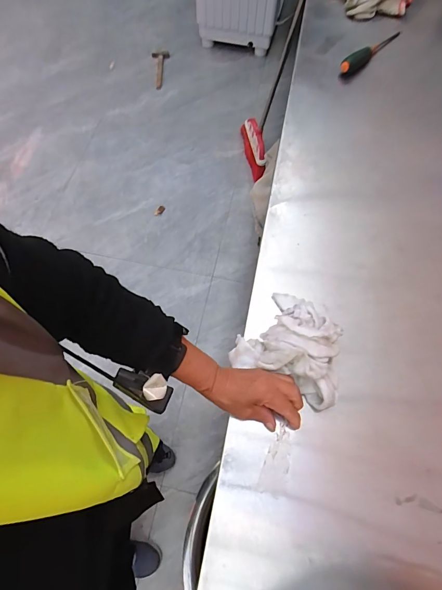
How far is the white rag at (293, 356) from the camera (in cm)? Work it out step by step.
Opposite edges: (235, 341), (336, 394)
True span parallel to the image plane ≈ 16.1 cm
Span in the image = √((336 − 235)² + (394 − 341)²) = 114 px
Focal length ≈ 330 px
Distance from the camera = focal length × true span / span in the image = 330 × 16.1 / 114 = 46.6 cm
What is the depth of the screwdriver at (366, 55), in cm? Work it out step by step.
Opposite edges: (339, 74), (399, 31)
True span parallel to the image plane ≈ 17.0 cm
Span in the image = √((399 − 339)² + (74 − 31)²) = 74 px
Distance from the camera = focal length × true span / span in the image = 330 × 17.0 / 74 = 75.8 cm
